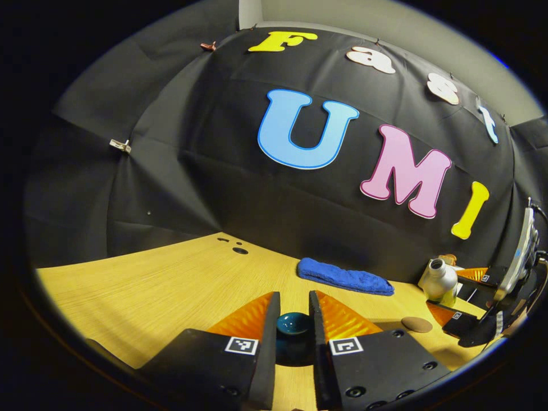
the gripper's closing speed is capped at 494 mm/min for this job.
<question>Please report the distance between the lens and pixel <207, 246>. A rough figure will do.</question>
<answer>Maybe 0.58 meters.</answer>
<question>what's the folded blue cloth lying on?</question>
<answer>the wooden table</answer>
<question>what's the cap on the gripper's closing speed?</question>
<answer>494 mm/min</answer>
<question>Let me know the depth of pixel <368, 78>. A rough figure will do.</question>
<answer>About 0.58 meters.</answer>
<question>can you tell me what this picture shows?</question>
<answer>it's a fisheye view from a gripper over a light wooden table, with a folded cloth on it and colorful letters on a black backdrop behind.</answer>
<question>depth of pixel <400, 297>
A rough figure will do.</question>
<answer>0.48 meters from the camera.</answer>
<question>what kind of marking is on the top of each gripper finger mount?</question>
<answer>each one has a small black-and-white square marker that looks like a printed tag.</answer>
